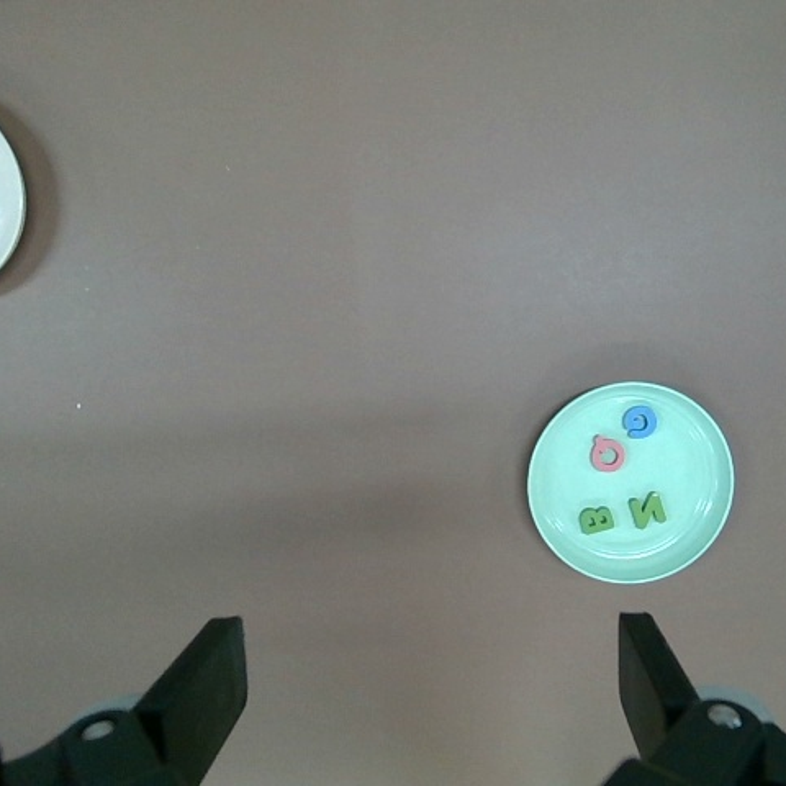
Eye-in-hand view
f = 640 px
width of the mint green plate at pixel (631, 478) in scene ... 20 centimetres
